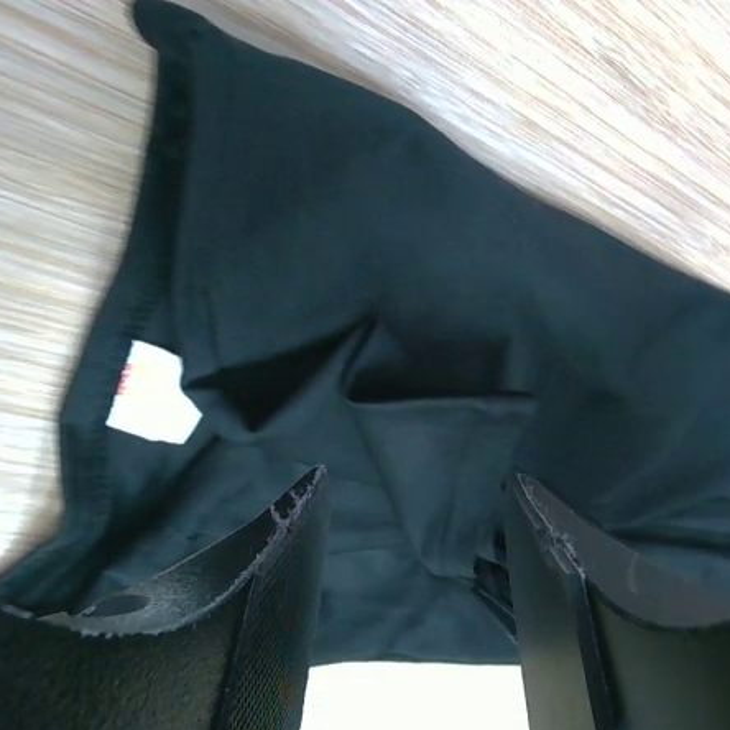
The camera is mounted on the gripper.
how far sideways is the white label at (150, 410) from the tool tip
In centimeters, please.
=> Something like 8.1 cm to the left.
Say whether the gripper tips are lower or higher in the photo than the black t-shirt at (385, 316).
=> The gripper tips are lower in the photo.
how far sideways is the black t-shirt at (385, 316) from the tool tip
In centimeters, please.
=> Something like 1.1 cm to the left.
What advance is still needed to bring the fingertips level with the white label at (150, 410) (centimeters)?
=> 3.9 cm from the fingertips.
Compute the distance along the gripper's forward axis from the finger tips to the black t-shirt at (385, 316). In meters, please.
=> Still 0.065 m.
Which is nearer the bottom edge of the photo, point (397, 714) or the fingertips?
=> Point (397, 714) is closer to the bottom edge than the fingertips.
